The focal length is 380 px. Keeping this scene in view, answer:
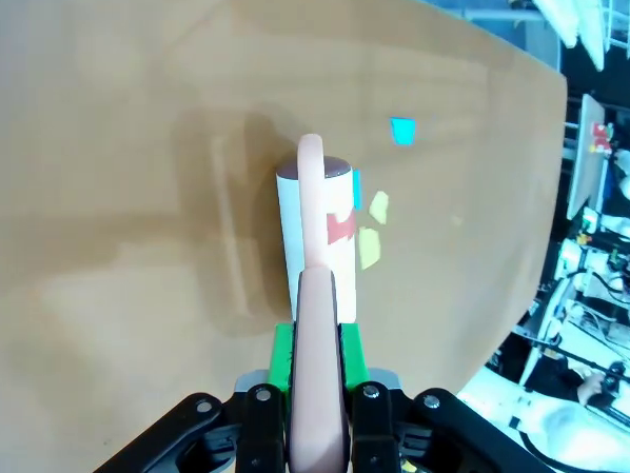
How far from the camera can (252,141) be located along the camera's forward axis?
7.66 inches

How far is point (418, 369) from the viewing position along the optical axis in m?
0.438

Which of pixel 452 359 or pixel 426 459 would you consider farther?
pixel 452 359

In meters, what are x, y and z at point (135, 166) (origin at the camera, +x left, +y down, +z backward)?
(0.079, -0.031, -0.155)

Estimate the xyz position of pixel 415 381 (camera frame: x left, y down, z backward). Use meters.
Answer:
(-0.127, 0.182, -0.446)

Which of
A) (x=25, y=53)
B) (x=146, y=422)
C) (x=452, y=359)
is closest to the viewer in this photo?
(x=25, y=53)

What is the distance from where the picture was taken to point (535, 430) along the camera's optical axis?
2.531 ft

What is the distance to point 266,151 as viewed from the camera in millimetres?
202

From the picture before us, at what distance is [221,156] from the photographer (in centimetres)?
18.4

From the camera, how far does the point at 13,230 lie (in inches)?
4.78

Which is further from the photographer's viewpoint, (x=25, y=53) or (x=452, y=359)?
(x=452, y=359)

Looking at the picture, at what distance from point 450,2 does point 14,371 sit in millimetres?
2138

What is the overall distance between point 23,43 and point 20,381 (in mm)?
149

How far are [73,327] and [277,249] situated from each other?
4.85 inches

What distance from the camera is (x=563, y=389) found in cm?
190.8

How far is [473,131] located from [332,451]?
375mm

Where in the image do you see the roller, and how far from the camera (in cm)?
[316, 228], 16.4 cm

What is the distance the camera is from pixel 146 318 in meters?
0.177
